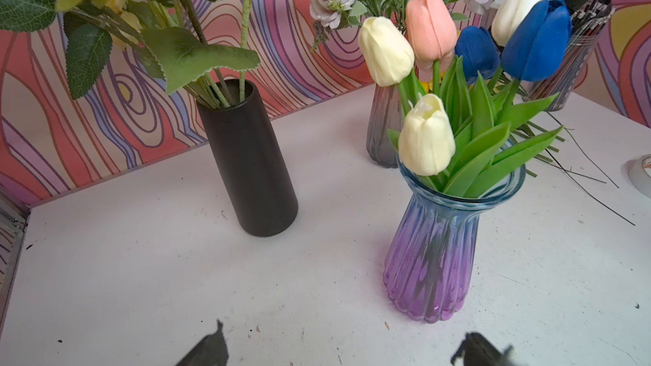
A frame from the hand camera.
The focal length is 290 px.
Q: Measure the width of the black vase located at 240,133 from the image.
A: A grasp on the black vase located at 240,133 requires a jaw opening of about 8.1 cm.
Q: What distance is there between the black vase located at 240,133 and the purple vase located at 433,243?
A: The actual distance between the black vase located at 240,133 and the purple vase located at 433,243 is close to 23.9 cm.
